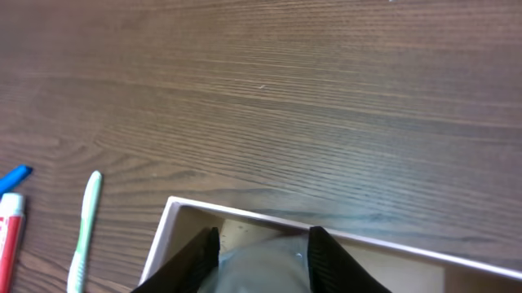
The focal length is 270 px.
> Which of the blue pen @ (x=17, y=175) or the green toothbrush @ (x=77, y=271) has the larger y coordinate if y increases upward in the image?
the blue pen
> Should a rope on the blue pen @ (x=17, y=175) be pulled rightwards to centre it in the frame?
yes
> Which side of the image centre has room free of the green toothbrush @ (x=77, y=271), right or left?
right
